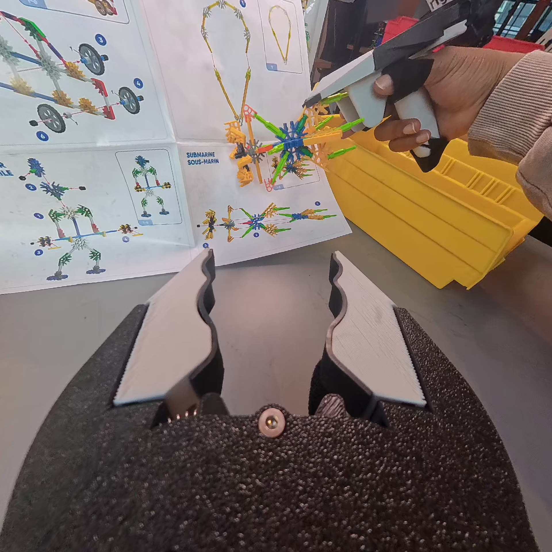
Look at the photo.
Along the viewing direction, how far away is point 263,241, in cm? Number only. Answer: 28.0
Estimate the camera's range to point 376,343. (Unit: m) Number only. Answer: 0.076
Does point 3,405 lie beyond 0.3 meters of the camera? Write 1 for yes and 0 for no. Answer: 0
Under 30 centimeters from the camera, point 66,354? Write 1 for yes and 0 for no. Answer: 1
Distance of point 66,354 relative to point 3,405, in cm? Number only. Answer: 4.1
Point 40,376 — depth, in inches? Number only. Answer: 6.7
